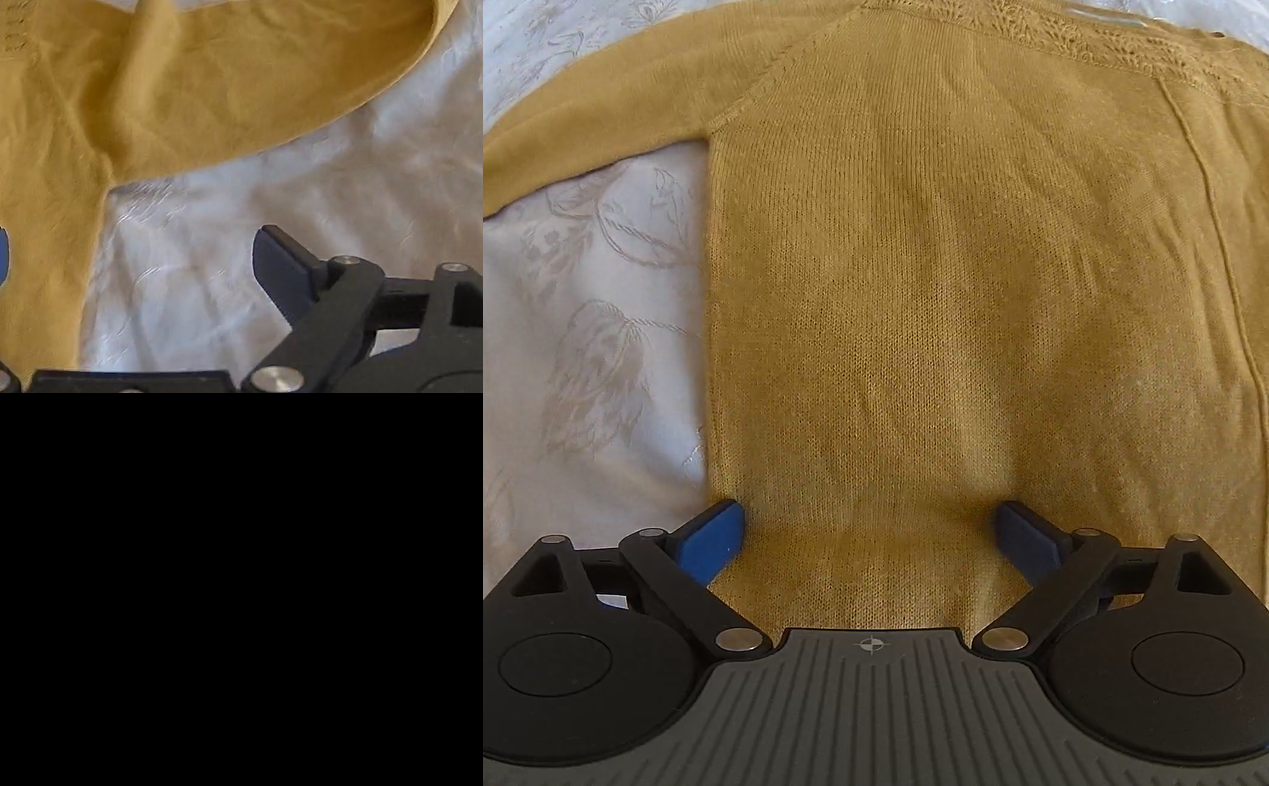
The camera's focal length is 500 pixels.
Input: The spot at (235, 66) or the spot at (127, 231): which one is nearer the camera?
Output: spot at (127, 231)
Input: Could you estimate how far the spot at (248, 111) is from the camera? [centimetres] Leave out the unit.
Output: 33.5
Input: What's the depth of the spot at (95, 52) in this frame? [centimetres] Leave out the unit.
Output: 33.6
Input: Estimate, in the real 3D scene, the distance from the spot at (33, 60) to the spot at (127, 231). [centimetres] Leave out the unit.
Output: 14.8
Input: the camera and the spot at (33, 60) less than 15 cm apart? Return a boolean.
Output: False
Input: What's the z-distance of the spot at (454, 180) from the camera? [centimetres] Leave out the unit.
Output: 31.1
Input: how far is it the spot at (95, 52) to the spot at (454, 180)
[centimetres] Leave out the unit.
Output: 26.9
Input: depth of the spot at (194, 342)
[centimetres] Leave out the unit.
Output: 27.0
